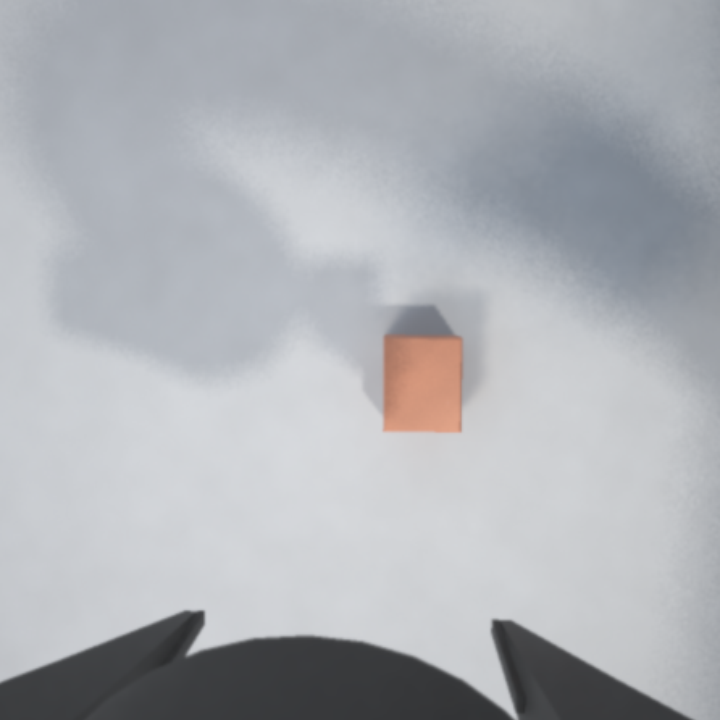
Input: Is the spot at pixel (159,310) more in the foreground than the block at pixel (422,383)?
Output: No.
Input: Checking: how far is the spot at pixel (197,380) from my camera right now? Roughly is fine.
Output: 296 mm.
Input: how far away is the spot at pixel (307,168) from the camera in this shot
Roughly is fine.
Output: 285 mm.
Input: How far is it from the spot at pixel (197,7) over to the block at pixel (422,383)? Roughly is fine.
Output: 207 mm.
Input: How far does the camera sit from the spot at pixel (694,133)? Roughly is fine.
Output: 272 mm.
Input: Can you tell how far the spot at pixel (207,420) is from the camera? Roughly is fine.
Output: 297 mm.
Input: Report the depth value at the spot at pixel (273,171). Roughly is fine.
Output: 286 mm.
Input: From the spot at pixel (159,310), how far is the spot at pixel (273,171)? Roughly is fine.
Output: 88 mm.
